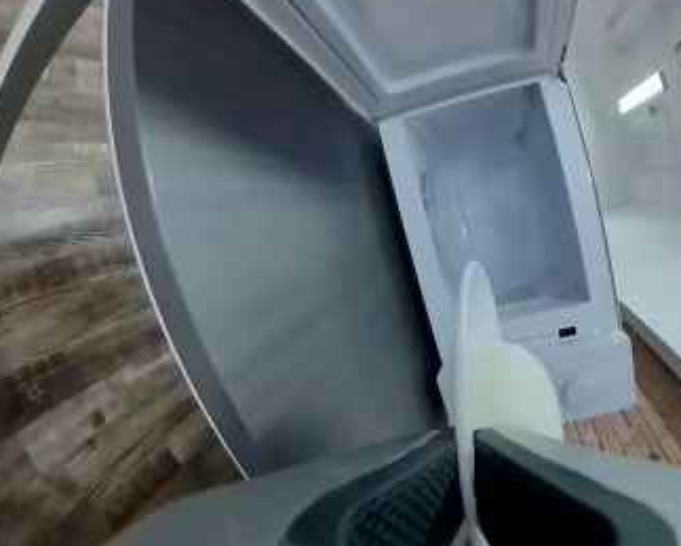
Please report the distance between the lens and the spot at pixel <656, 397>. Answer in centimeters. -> 70.6 cm
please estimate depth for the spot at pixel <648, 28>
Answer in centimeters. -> 199.5 cm
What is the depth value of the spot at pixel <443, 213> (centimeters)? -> 49.2 cm
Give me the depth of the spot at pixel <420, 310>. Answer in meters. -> 0.437 m
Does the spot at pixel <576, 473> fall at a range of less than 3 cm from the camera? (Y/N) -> N
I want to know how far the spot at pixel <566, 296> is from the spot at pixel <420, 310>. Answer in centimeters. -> 20.6 cm
